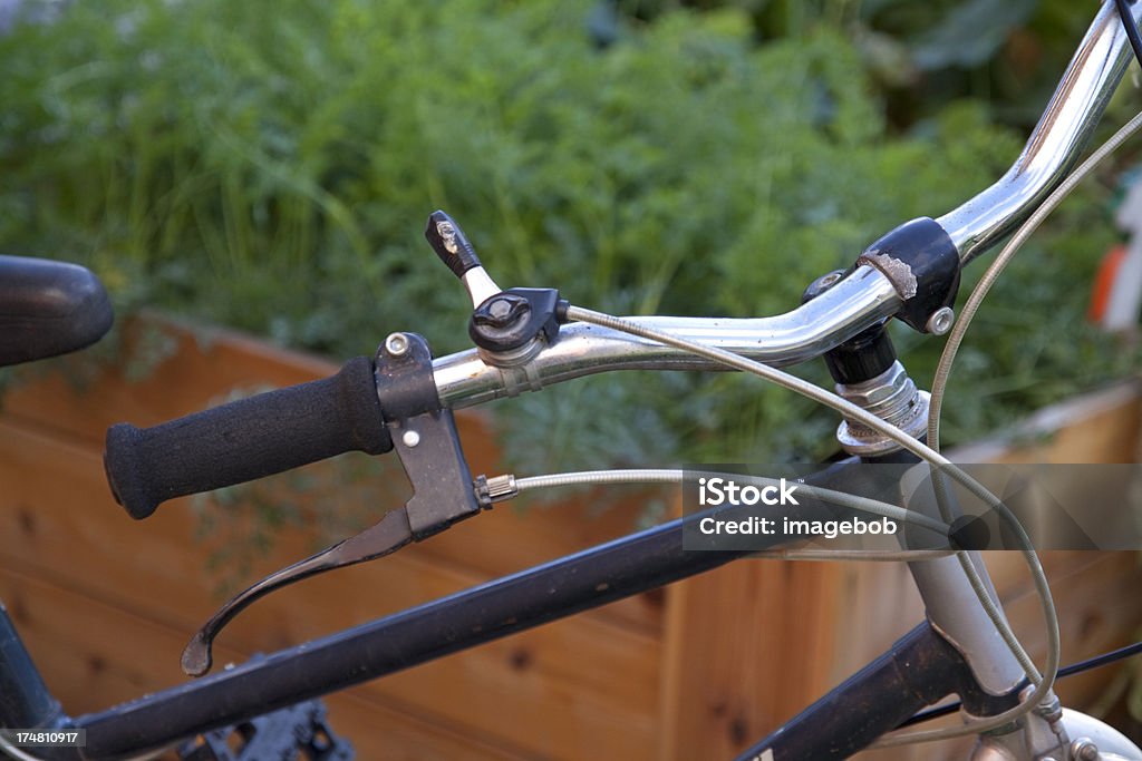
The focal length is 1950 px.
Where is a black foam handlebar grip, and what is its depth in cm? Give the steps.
Location: (247, 439)
Edges: (107, 478), (379, 402)
Size in the image = sqrt((379 - 107)^2 + (478 - 402)^2) = 282 px
Physical size ≈ 12.7 cm
Depth = focal length * physical size / size in the image = 1950 * 12.7 / 282 = 87.8 cm
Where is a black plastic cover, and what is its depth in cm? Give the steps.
Location: (917, 269)
Edges: (903, 224), (926, 331)
Size in the image = sqrt((926 - 903)^2 + (331 - 224)^2) = 109 px
Physical size ≈ 4.8 cm
Depth = focal length * physical size / size in the image = 1950 * 4.8 / 109 = 85.9 cm
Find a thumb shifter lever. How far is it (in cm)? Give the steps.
Location: (460, 256)
Edges: (431, 213), (489, 298)
Size in the image = sqrt((489 - 431)^2 + (298 - 213)^2) = 103 px
Physical size ≈ 4.4 cm
Depth = focal length * physical size / size in the image = 1950 * 4.4 / 103 = 83.3 cm
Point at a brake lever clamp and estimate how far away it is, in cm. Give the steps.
Location: (422, 470)
Edges: (199, 675), (445, 409)
Size in the image = sqrt((445 - 199)^2 + (675 - 409)^2) = 362 px
Physical size ≈ 16.0 cm
Depth = focal length * physical size / size in the image = 1950 * 16.0 / 362 = 86.2 cm
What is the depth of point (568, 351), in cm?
83.5
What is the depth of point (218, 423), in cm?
87.9
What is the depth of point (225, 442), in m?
0.876
